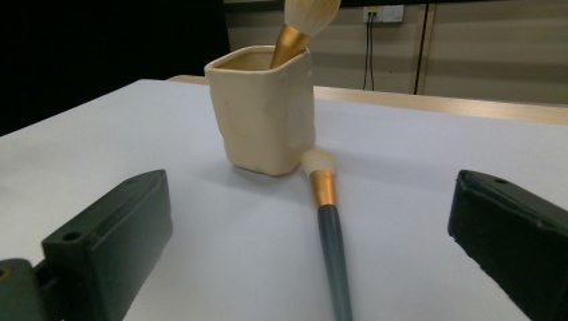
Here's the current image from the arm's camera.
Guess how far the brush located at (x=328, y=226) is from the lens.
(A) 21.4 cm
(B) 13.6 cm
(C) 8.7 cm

(A) 21.4 cm

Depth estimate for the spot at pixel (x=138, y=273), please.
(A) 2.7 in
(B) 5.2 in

(A) 2.7 in

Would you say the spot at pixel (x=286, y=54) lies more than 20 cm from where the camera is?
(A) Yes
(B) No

(A) Yes

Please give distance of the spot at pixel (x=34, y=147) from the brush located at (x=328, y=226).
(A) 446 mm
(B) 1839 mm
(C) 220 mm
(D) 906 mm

(A) 446 mm

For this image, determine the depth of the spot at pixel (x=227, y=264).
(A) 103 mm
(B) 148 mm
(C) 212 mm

(C) 212 mm

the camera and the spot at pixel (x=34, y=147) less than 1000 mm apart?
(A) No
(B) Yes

(B) Yes

